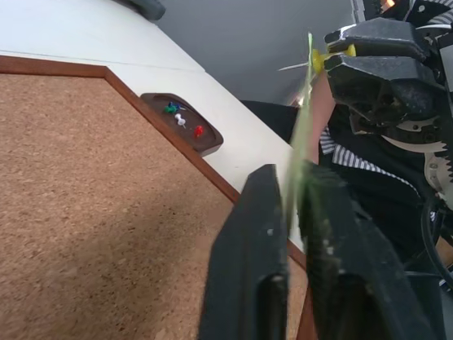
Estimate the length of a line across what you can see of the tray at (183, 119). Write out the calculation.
Physical size ≈ 9.3 cm
Edge pixels: (156, 93), (214, 149)
Size in pixels = √((214 − 156)² + (149 − 93)²) = 81 px
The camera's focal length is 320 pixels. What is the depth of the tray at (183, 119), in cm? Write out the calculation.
Depth = focal length × physical size ÷ size in pixels = 320 × 9.3 ÷ 81 = 36.7 cm
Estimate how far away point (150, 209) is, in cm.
20.9
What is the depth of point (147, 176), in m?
0.233
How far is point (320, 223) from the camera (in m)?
0.066
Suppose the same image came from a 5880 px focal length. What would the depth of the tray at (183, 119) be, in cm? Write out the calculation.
Depth = focal length × physical size ÷ size in pixels = 5880 × 9.3 ÷ 81 = 675.1 cm
